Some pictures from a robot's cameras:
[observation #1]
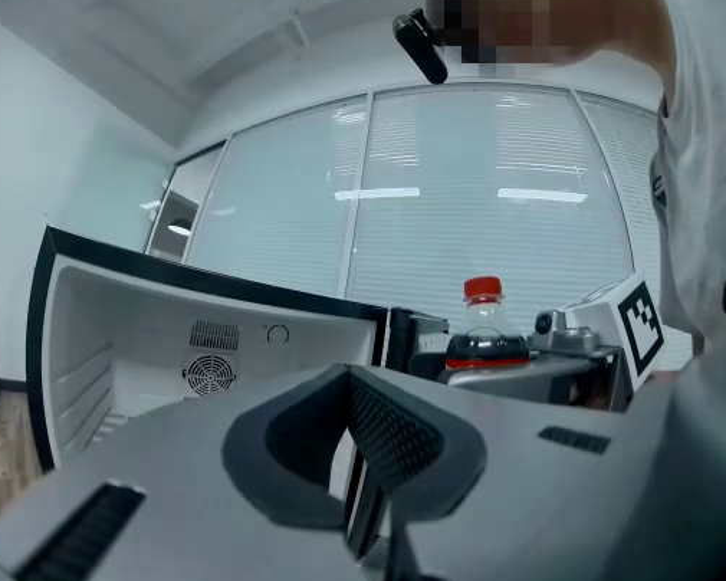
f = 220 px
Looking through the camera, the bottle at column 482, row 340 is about 5.4 in away.
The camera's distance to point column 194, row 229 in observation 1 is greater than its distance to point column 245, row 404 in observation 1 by 41.1 in.
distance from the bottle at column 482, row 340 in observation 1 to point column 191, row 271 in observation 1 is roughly 9.7 in
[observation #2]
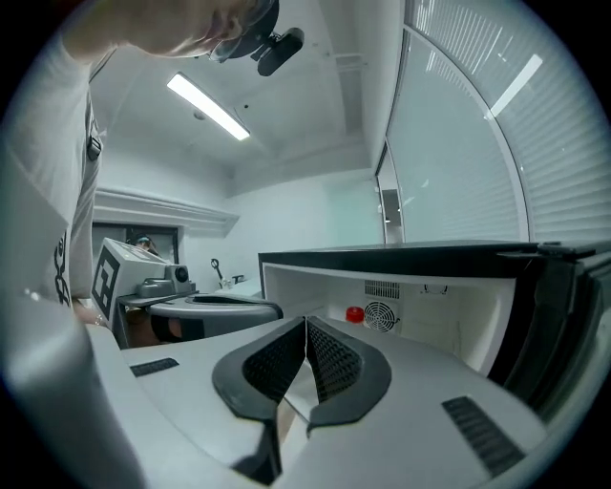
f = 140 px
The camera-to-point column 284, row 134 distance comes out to 86.7 in.
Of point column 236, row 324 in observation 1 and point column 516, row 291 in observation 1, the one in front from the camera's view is point column 236, row 324 in observation 1.
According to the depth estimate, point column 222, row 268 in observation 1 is 38.8 in from the camera.
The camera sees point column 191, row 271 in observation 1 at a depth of 6.6 in.
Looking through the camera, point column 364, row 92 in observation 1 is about 35.4 in away.
